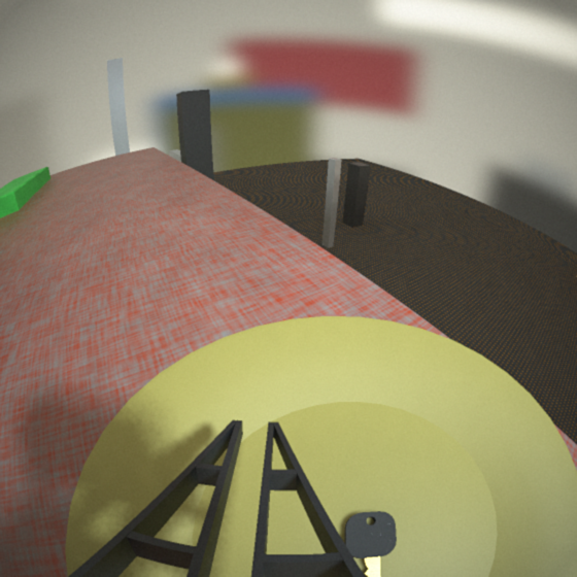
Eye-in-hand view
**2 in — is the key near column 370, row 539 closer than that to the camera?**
no

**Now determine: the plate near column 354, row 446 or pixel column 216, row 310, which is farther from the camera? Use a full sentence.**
Comparing how far the plate near column 354, row 446 and pixel column 216, row 310 are from the camera, the farther is pixel column 216, row 310.

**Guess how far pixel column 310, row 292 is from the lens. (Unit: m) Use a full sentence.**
Seen from the camera, pixel column 310, row 292 lies at a depth of 0.223 m.

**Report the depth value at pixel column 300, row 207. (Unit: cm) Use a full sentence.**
From the viewpoint of this photo, pixel column 300, row 207 is 269.9 cm away.

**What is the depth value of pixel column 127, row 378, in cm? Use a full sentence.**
From where the picture was taken, pixel column 127, row 378 is about 14.8 cm away.

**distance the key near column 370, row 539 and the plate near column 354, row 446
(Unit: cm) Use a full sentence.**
The vector from the key near column 370, row 539 to the plate near column 354, row 446 has a length of 4.6 cm.

